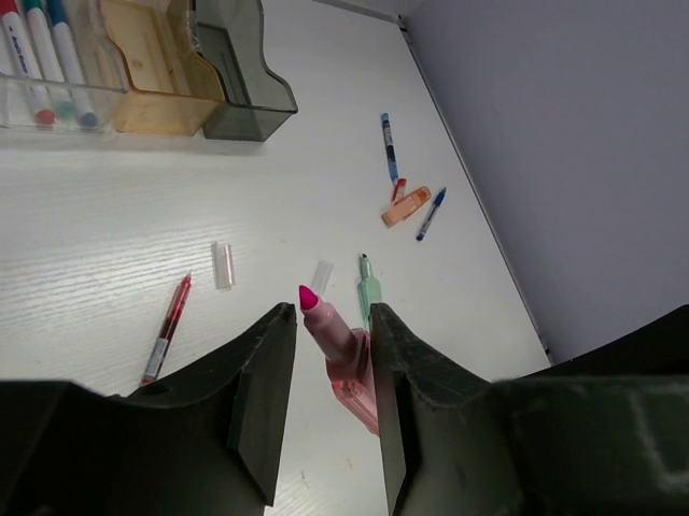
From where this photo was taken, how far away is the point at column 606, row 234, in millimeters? It's about 671 mm away.
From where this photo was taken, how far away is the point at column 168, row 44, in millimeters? It's about 425 mm away.
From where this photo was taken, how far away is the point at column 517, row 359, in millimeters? It's about 653 mm away.
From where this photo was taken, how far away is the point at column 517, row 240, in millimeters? It's about 773 mm away.
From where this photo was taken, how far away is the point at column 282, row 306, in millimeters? It's about 138 mm away.
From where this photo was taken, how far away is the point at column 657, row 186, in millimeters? It's about 613 mm away.
